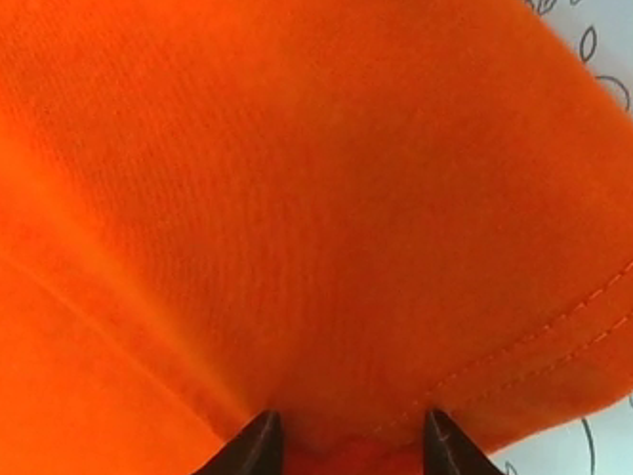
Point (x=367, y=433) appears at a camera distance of 14.8 cm.
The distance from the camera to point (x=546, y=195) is 12.1 cm.
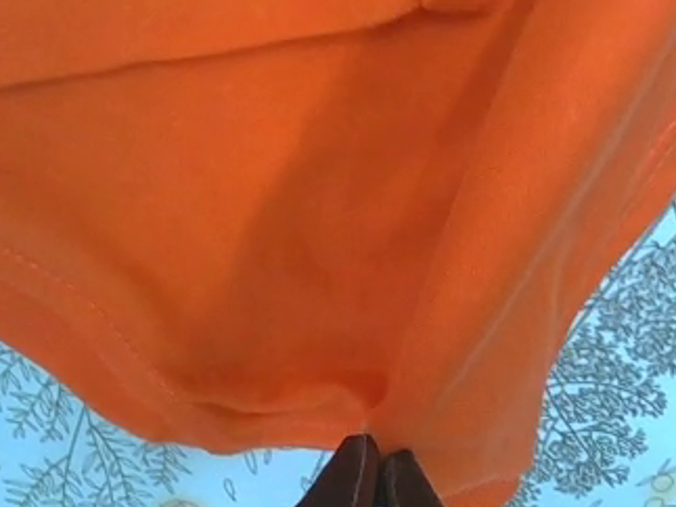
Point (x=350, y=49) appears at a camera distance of 19.9 cm.
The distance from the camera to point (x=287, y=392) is 22.9 cm.
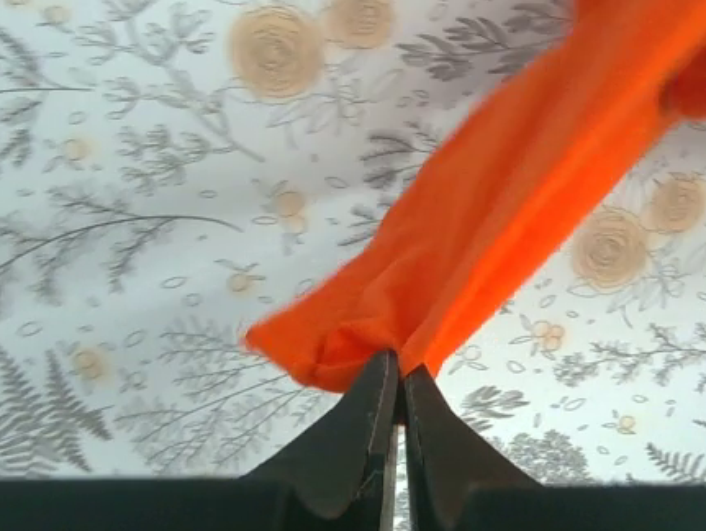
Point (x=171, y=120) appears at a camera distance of 28.7 cm.
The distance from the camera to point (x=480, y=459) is 8.3 cm.
